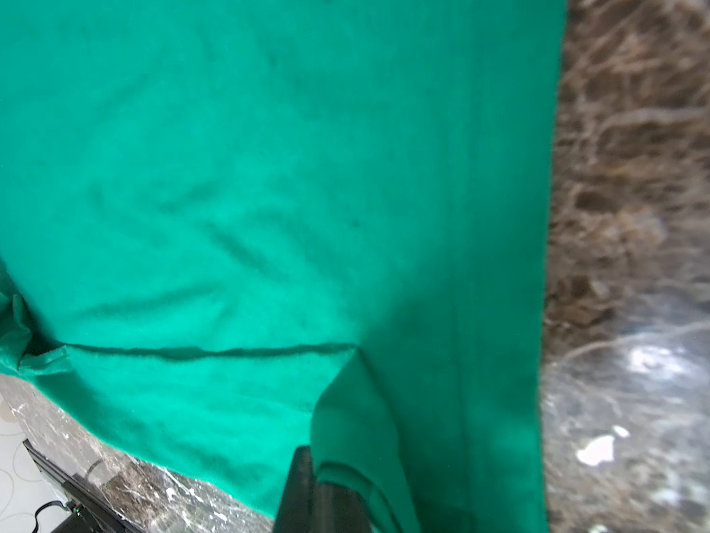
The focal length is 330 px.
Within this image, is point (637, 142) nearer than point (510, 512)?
Yes

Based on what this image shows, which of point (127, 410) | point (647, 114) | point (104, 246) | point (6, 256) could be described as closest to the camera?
point (647, 114)

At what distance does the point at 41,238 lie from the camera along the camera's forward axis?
195 mm

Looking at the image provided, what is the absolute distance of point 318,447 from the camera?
8.6cm

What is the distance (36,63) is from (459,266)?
194 millimetres

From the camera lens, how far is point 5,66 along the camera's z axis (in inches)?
5.70

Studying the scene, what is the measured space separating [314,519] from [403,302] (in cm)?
5.5

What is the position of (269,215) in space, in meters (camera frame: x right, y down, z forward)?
(-0.028, -0.015, 0.105)

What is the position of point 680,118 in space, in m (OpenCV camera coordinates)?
(0.058, -0.025, 0.067)

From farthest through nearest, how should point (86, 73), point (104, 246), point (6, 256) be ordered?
point (6, 256)
point (104, 246)
point (86, 73)

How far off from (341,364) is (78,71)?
14.9cm

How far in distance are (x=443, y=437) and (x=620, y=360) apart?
54 millimetres

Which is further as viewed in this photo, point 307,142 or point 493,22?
point 307,142

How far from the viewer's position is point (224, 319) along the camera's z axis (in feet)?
0.440

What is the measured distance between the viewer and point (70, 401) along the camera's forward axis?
25.0 cm

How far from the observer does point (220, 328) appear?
0.138m

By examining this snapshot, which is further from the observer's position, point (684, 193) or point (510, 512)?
point (510, 512)

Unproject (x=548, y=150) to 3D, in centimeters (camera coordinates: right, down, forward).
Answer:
(4.0, -2.3, 7.5)

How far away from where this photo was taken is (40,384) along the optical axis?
253mm

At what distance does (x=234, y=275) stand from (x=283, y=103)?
0.200 ft

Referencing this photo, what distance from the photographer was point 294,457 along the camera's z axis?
84 millimetres

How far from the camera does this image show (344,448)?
8.5 cm

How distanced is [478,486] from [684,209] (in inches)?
3.60
